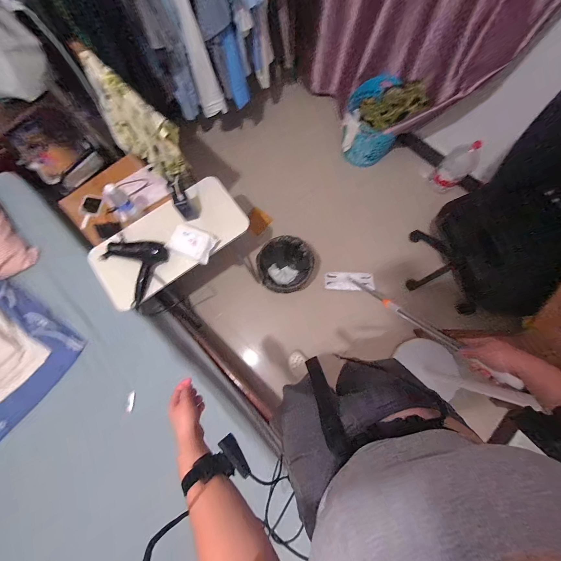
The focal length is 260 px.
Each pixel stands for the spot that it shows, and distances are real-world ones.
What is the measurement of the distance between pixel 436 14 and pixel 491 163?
0.726 m

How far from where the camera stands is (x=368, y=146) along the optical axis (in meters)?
1.540

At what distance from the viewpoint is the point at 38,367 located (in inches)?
36.28

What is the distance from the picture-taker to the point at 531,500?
182mm

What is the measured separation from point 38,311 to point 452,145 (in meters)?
2.099

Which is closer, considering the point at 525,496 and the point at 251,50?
the point at 525,496

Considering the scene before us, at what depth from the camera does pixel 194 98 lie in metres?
1.313

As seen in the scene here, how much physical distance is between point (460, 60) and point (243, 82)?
100.5cm

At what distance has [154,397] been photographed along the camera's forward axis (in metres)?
1.055

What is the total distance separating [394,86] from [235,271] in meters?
1.351

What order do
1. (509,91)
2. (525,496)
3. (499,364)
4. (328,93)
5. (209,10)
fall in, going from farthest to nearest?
(328,93), (509,91), (209,10), (499,364), (525,496)

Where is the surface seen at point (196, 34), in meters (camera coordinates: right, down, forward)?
(-0.340, -0.994, 1.032)

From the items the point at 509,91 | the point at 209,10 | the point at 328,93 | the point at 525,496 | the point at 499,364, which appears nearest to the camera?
the point at 525,496

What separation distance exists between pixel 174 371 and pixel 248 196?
4.803 ft

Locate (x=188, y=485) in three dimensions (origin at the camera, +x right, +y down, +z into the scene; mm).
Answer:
(-139, 312, 389)

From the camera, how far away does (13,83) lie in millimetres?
811

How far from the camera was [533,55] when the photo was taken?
3.098 feet

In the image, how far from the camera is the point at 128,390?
3.250 feet

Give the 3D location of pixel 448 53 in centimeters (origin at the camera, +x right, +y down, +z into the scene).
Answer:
(76.8, -103.6, 116.6)

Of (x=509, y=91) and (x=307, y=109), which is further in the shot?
(x=307, y=109)

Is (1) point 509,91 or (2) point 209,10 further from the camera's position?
(1) point 509,91

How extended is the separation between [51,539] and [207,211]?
3.876 feet

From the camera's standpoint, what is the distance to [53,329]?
91.7cm
